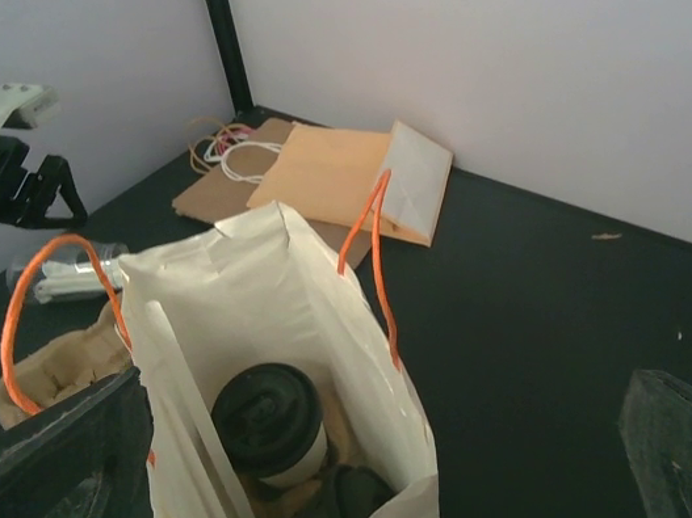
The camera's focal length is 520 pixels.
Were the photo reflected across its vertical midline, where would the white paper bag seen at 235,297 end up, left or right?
right
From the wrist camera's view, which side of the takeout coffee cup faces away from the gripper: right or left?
left
